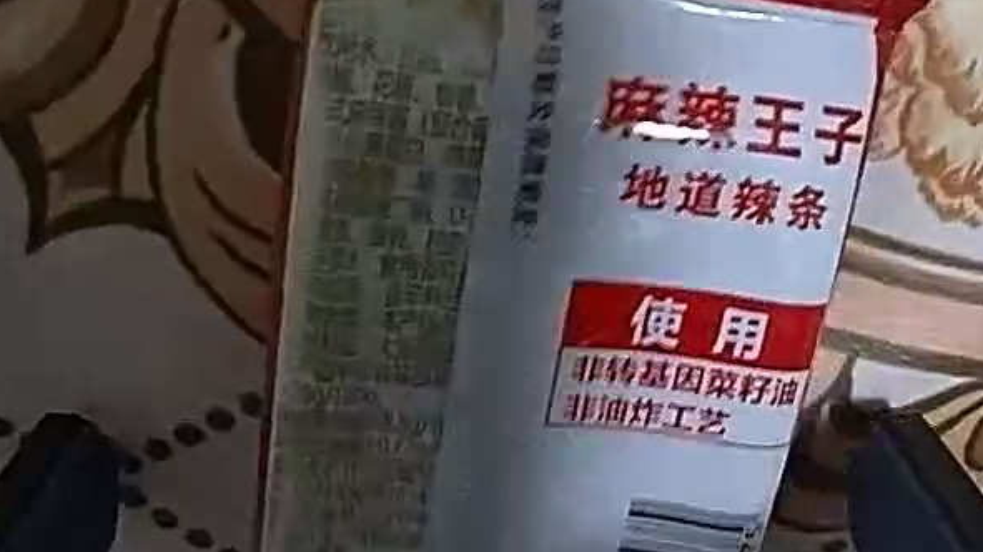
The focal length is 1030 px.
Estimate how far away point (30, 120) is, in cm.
9.2
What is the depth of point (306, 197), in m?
0.090
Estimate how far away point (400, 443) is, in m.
0.095
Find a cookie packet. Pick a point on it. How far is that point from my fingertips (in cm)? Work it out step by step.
Where the fingertips would meet: pixel (475, 406), depth ≈ 13.1 cm
Cookie packet: pixel (576, 117), depth ≈ 9.0 cm
Forward = object depth − fingertip depth = 9.0 − 13.1 = -4.1 cm
Right of the fingertips ≈ 0.9 cm
Down from the fingertips ≈ -3.7 cm
Straight-line distance = √(forward² + right² + down²) = √((-4.1)² + 0.9² + (-3.7)²) = 5.6 cm
